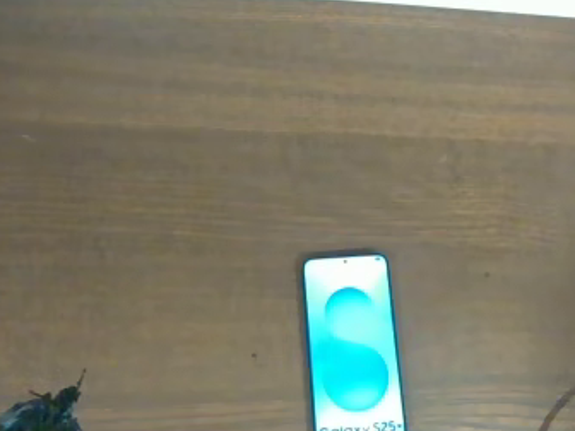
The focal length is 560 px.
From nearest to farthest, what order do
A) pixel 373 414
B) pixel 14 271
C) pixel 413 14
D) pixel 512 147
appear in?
pixel 373 414
pixel 14 271
pixel 512 147
pixel 413 14

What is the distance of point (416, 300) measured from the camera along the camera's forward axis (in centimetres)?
48.4

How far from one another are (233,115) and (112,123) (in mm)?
109

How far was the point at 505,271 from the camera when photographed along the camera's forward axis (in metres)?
0.49

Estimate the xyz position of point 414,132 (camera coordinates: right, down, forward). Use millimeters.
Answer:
(124, -80, 532)

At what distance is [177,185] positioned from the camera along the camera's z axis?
50.8 cm

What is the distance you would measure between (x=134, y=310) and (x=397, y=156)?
27.4 cm

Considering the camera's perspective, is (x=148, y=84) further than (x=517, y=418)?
Yes

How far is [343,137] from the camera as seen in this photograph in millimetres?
528

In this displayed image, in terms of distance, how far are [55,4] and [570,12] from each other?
1.718ft

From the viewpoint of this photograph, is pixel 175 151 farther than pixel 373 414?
Yes

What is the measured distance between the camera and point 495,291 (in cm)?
48.8

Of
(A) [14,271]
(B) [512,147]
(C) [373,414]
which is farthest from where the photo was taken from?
(B) [512,147]

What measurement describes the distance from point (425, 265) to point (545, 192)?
144mm

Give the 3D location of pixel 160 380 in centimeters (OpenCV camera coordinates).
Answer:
(-10.3, 13.5, 45.8)

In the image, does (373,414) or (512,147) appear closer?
(373,414)

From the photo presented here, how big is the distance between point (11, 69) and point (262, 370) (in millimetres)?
357

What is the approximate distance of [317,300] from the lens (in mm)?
475

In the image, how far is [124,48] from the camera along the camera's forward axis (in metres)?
0.55

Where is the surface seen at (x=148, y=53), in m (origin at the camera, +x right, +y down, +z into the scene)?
(-0.130, -0.153, 0.546)

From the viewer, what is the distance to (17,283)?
0.48 metres

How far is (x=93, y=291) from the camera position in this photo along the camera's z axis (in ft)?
1.57

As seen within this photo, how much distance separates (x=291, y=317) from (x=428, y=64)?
0.29 metres
